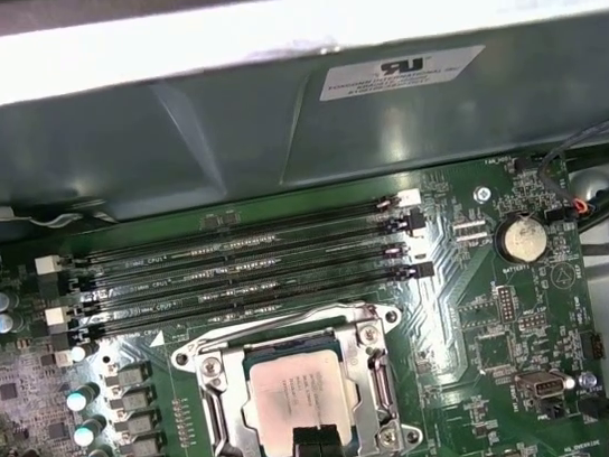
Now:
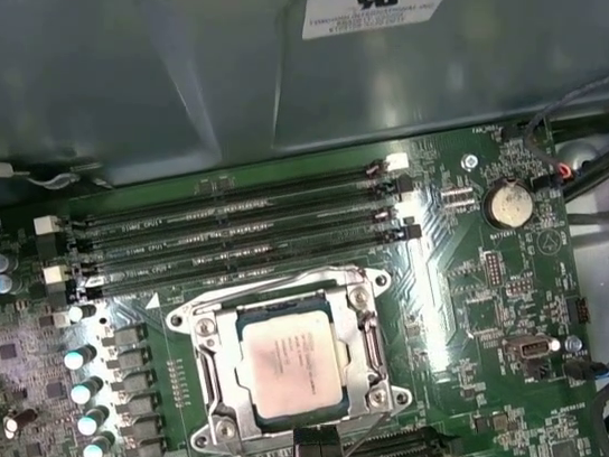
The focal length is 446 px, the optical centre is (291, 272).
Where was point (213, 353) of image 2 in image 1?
[219, 392]
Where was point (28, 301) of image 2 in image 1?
[29, 340]
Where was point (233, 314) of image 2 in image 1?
[240, 352]
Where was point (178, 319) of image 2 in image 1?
[183, 358]
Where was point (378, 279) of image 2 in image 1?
[388, 315]
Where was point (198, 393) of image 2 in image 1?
[204, 433]
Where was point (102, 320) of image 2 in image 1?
[105, 359]
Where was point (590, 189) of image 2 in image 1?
[604, 220]
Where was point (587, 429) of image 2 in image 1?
out of view
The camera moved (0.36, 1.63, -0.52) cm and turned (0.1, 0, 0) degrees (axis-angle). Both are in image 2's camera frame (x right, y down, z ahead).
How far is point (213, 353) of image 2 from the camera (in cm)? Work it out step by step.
In image 1: (219, 392)
Lens distortion: small
With the camera's turn undone = (219, 392) rotated by (-0.1, 0, 0) degrees = (219, 393)
Disparity in y = 393 - 353 = 40 px
Pixels from centre = 393 - 272 = 121 px
Depth = (focal length × move down - pixels from centre × move ahead) / disparity = (446 × 1.63 - 121 × (-0.52)) / 40 = (726.98 - (-62.92)) / 40 = 789.9 / 40 = 19.7 cm
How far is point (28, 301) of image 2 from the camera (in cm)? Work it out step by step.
In image 1: (29, 340)
Lens distortion: small
With the camera's turn undone = (29, 340) rotated by (-0.1, 0, 0) degrees = (29, 341)
Disparity in y = 341 - 301 = 40 px
Pixels from centre = 341 - 272 = 69 px
Depth = (focal length × move down - pixels from centre × move ahead) / disparity = (446 × 1.63 - 69 × (-0.52)) / 40 = (726.98 - (-35.88)) / 40 = 762.86 / 40 = 19.1 cm
